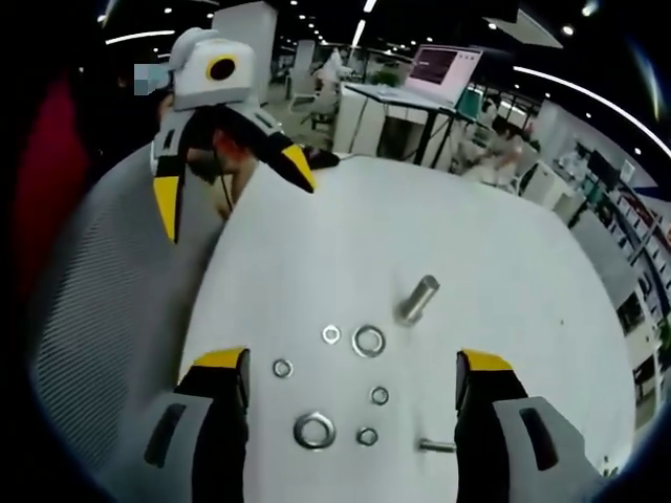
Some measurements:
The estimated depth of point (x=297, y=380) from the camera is 7.0 inches.
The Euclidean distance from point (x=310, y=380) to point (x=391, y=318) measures 4.3 inches.
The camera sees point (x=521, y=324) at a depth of 9.8 inches.
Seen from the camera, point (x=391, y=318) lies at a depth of 9.3 inches.
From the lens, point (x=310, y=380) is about 7.0 inches away.
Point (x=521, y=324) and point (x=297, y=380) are 12.8 inches apart.
